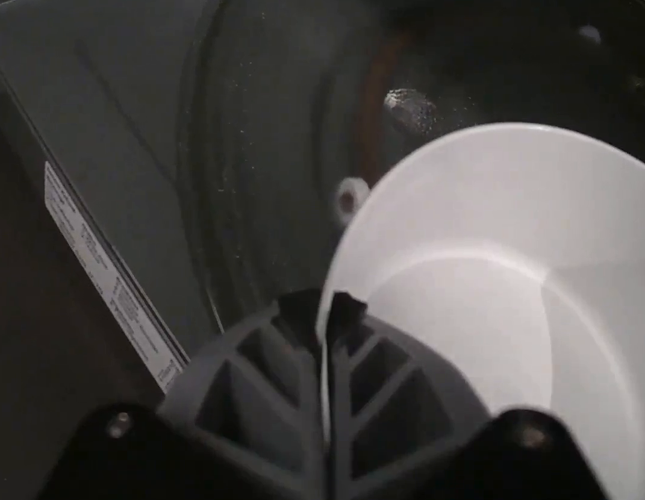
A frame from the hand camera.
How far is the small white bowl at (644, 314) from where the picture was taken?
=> 163 mm.
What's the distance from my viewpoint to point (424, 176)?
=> 143 mm.
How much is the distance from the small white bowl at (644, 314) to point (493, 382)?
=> 47 mm.
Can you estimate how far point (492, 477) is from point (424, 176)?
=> 86 mm.
